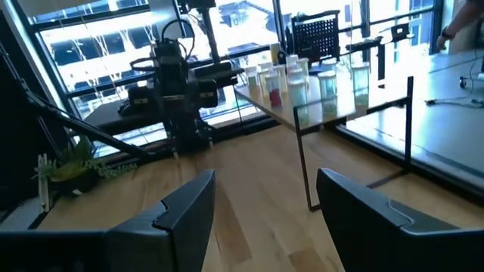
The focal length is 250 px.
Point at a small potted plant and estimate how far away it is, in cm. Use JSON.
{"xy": [72, 174], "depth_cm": 57.8}
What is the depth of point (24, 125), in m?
0.596
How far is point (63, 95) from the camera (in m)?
3.220
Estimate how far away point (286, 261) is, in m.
0.326
